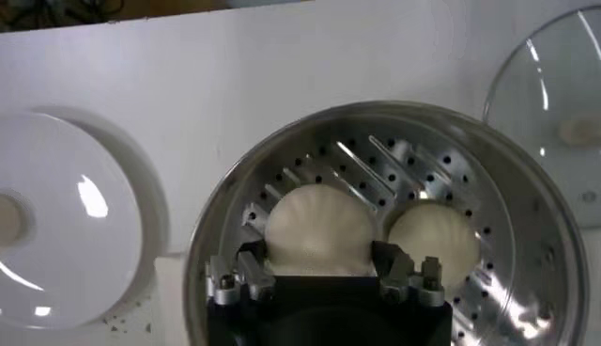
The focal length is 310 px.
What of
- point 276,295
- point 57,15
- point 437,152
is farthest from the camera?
point 57,15

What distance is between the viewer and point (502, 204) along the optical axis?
279 millimetres

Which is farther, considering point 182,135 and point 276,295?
point 182,135

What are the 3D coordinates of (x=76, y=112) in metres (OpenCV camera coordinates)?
(-0.322, -0.091, 0.437)

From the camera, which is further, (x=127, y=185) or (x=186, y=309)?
(x=127, y=185)

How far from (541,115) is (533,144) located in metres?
0.040

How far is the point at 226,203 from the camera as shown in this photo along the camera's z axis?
280 millimetres

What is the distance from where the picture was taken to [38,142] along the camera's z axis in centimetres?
43.8

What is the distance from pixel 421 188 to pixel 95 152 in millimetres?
422

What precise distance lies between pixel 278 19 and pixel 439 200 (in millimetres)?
312

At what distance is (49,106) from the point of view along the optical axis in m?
0.437

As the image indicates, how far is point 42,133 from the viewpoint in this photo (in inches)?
16.99

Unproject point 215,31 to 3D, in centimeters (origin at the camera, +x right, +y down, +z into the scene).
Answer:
(-12.0, -19.6, 41.9)

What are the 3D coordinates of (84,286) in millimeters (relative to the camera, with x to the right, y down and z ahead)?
(-333, 166, 467)

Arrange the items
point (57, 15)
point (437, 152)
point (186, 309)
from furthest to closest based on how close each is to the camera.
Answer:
point (57, 15) → point (437, 152) → point (186, 309)

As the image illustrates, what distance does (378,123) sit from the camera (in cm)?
27.6

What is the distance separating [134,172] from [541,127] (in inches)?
22.51

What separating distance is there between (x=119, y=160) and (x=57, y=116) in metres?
0.105

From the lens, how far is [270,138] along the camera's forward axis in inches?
8.25

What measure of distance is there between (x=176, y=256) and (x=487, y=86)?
431 millimetres

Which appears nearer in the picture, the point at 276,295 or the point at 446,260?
the point at 276,295

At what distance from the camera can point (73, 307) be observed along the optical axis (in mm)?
469

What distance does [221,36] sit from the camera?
42.0 cm
